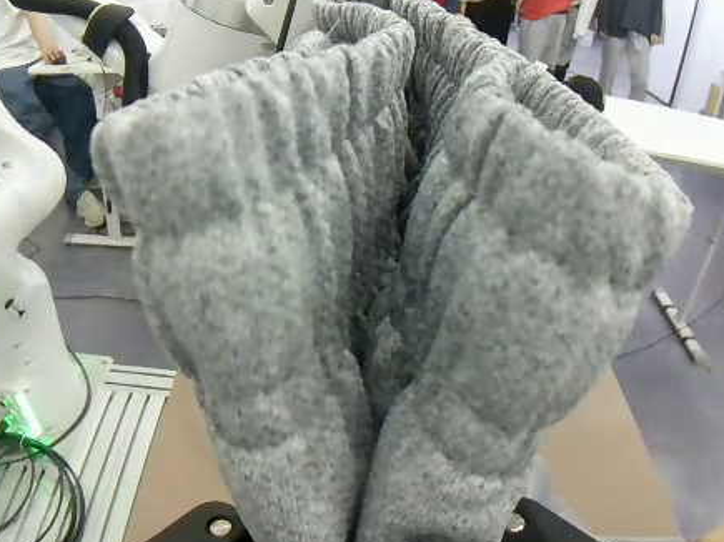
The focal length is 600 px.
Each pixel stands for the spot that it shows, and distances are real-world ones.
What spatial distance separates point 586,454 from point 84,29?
724 millimetres

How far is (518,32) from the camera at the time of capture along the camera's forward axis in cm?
371.1

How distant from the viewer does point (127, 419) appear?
0.837 meters

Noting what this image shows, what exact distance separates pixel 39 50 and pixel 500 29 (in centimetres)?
291.3

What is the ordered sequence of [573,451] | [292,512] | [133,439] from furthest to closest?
1. [133,439]
2. [573,451]
3. [292,512]

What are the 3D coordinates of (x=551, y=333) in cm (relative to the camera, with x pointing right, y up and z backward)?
(2.2, -0.7, -6.9)

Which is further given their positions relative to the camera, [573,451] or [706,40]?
[706,40]

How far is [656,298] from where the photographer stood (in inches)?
98.09

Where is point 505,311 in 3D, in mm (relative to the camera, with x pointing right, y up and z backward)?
(17, -5, -71)

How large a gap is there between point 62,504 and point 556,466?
0.627m

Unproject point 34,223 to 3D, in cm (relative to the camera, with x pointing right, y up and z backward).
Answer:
(-40.8, 5.8, -67.7)

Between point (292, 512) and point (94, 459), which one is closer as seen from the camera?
point (292, 512)

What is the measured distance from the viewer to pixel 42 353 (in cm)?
73.6

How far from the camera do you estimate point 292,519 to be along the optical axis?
0.080 metres

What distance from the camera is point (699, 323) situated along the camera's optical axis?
2.374 metres

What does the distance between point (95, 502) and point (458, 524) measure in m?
0.780

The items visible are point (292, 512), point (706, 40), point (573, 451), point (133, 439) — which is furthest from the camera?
point (706, 40)

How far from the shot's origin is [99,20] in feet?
1.646

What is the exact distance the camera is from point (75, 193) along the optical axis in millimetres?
2679

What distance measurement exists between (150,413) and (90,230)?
2064mm

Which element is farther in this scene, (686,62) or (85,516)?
(686,62)

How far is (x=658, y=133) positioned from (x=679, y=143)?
0.091 m

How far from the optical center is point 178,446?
0.636 meters
